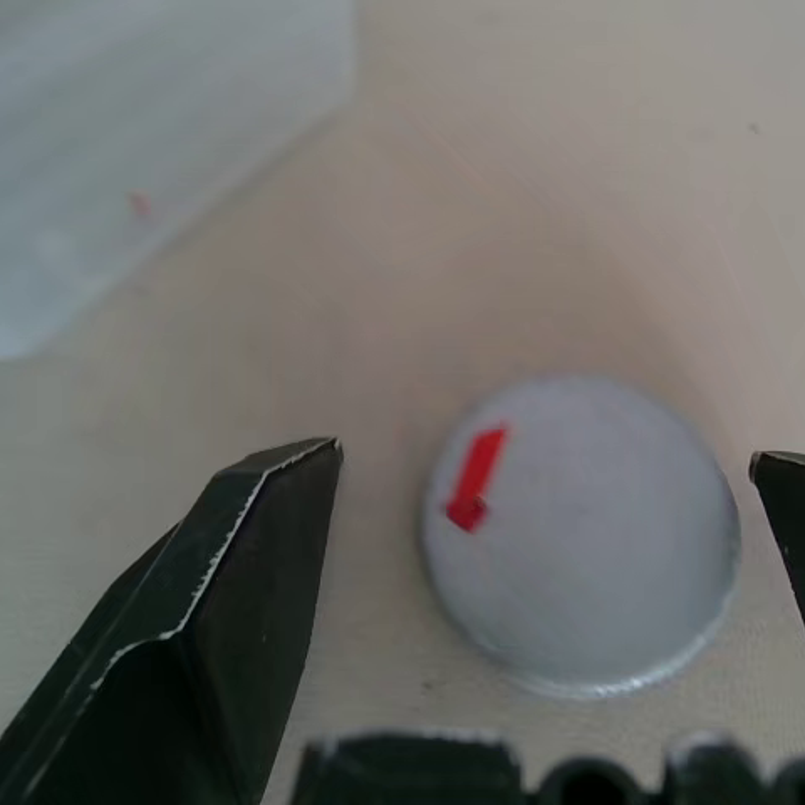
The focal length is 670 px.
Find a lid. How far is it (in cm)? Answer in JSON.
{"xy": [582, 530], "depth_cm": 10.0}
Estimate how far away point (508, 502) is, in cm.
10.1
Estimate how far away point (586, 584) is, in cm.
9.6
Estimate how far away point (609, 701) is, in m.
0.094
